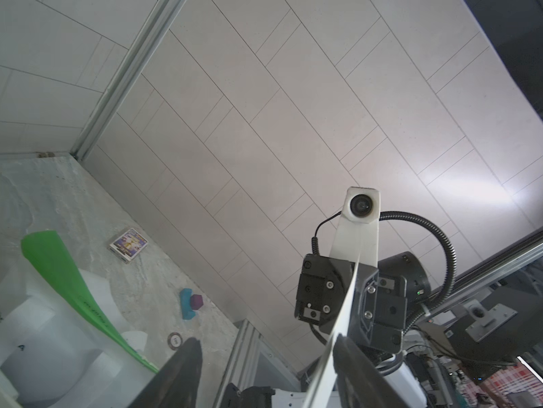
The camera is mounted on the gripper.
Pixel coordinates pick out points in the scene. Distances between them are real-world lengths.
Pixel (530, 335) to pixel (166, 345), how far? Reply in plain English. ~30.4 inches
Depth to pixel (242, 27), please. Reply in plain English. Pixel (242, 27) sits about 22.3 inches away.
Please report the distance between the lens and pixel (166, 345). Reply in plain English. It's about 20.0 inches away.
